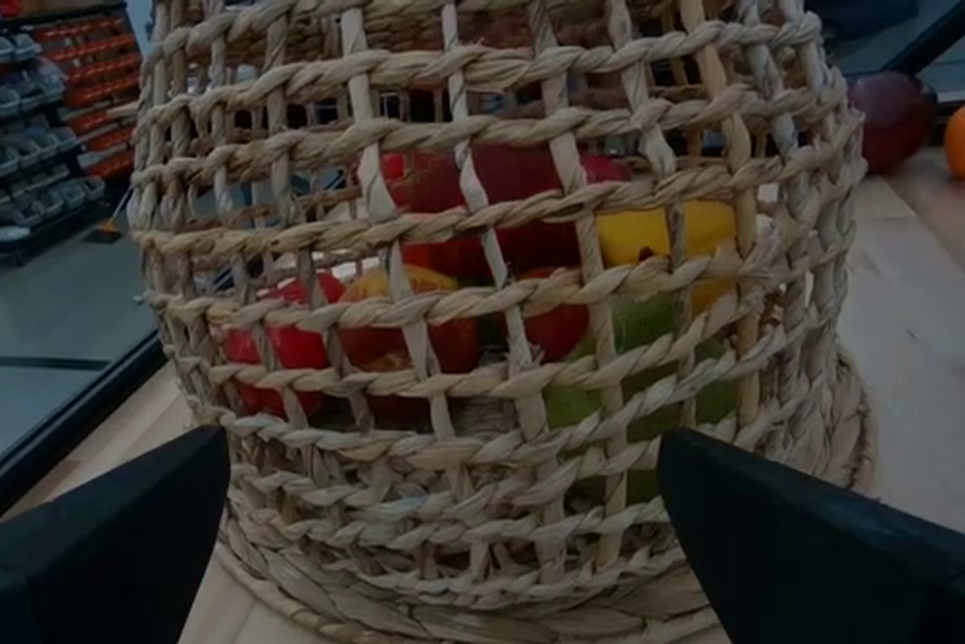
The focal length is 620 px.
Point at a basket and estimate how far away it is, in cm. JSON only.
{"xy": [564, 185], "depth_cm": 16.7}
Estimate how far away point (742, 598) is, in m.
0.088
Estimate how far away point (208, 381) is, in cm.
23.0
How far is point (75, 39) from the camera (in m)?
4.536
